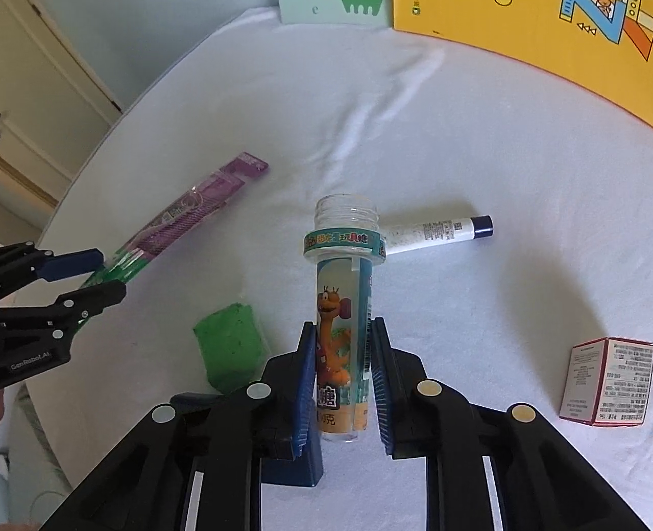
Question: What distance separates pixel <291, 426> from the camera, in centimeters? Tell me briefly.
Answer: Close to 7.0 cm.

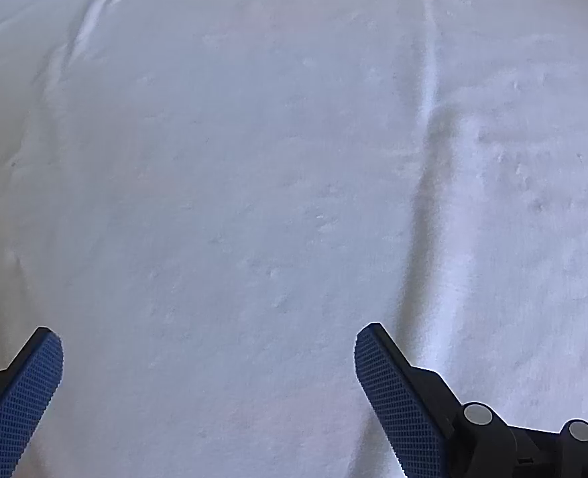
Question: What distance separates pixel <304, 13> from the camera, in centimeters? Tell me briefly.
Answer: Close to 28.9 cm.

